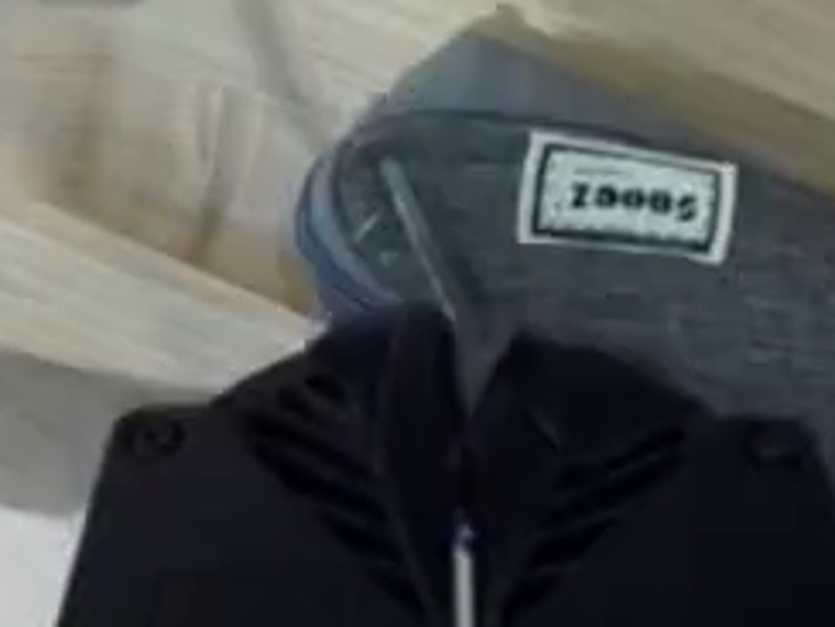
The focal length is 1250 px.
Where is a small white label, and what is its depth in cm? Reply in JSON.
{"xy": [614, 197], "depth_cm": 23.0}
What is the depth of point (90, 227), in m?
0.290
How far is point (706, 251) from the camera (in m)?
0.227
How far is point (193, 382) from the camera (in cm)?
30.3
